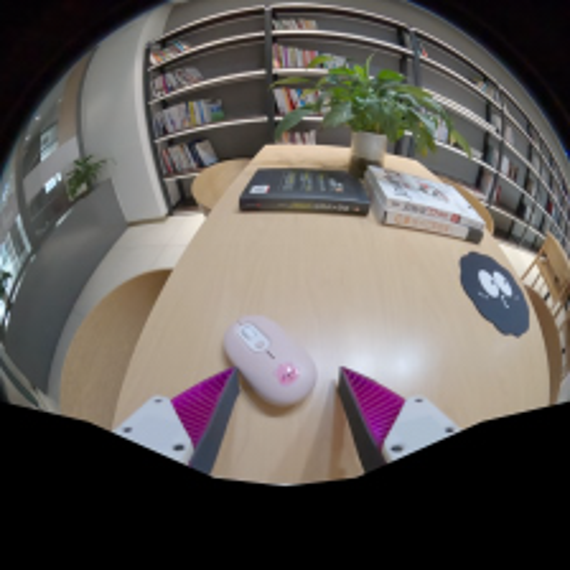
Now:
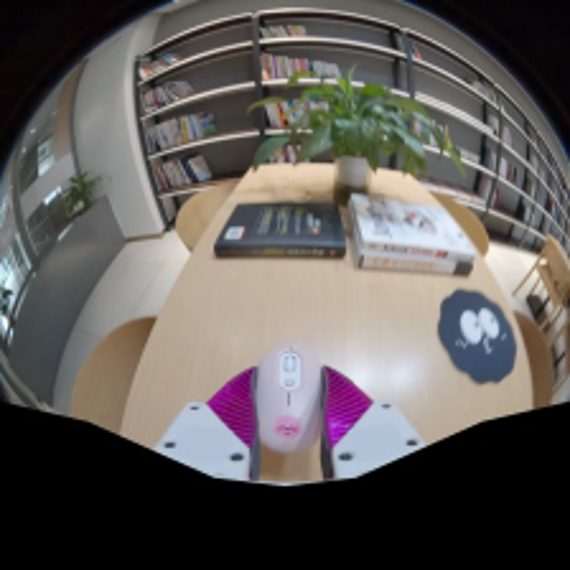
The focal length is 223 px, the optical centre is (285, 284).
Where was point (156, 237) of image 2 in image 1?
[159, 221]
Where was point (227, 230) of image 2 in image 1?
[251, 187]
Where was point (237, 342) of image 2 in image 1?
[270, 281]
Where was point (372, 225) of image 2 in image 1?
[392, 188]
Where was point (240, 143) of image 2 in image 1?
[247, 129]
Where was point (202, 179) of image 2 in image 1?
[207, 163]
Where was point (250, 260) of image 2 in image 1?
[276, 214]
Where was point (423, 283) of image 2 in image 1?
[441, 243]
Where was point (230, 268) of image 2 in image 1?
[255, 220]
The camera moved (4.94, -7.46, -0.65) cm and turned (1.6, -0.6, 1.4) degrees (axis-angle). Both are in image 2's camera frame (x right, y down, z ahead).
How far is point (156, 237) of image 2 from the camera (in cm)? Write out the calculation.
In image 1: (159, 221)
Lens distortion: too large to triangulate
Depth ~ 207.1 cm
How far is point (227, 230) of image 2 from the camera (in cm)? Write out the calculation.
In image 1: (251, 187)
Lens distortion: too large to triangulate
Depth ~ 44.0 cm
